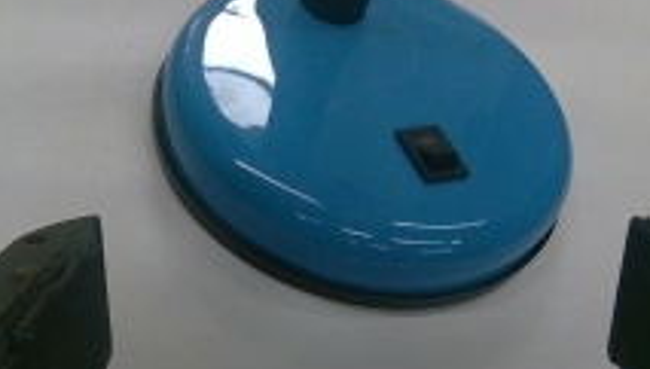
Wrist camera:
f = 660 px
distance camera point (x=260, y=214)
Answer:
18.3 cm.
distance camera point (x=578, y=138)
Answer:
26.8 cm.
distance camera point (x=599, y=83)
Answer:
29.7 cm.
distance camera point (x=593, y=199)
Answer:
24.6 cm.
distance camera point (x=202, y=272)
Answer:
18.5 cm.
